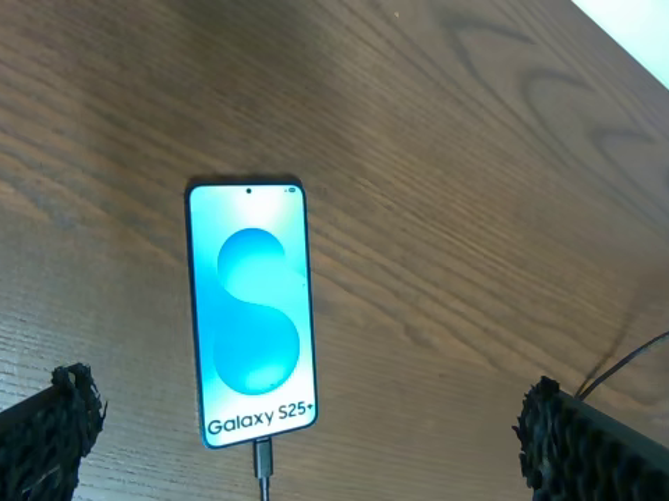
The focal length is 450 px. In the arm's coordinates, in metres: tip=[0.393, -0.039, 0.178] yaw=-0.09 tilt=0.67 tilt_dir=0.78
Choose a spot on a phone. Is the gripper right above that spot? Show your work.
Phone: at (247, 223)
Where the gripper would land: (159, 320)
Gap right in the image: about 0.047 m
Gap up in the image: about 0.057 m
Image right, in the arm's axes = (cos(yaw), sin(yaw)) = (cos(-0.09), sin(-0.09)) = (0.996, -0.090)
Image up, in the arm's axes = (-sin(yaw), cos(yaw)) = (0.090, 0.996)
Move = gap right * image right + gap up * image up = 0.047 * (0.996, -0.090) + 0.057 * (0.090, 0.996) = (0.052, 0.053) m
New position = tip + move = (0.393, -0.039) + (0.052, 0.053) = (0.445, 0.014) m
Length of the move = sqrt(0.052^2 + 0.053^2) = 0.074 m
Lined up (within 0.02 m)? 0.074 >= 0.02, so no
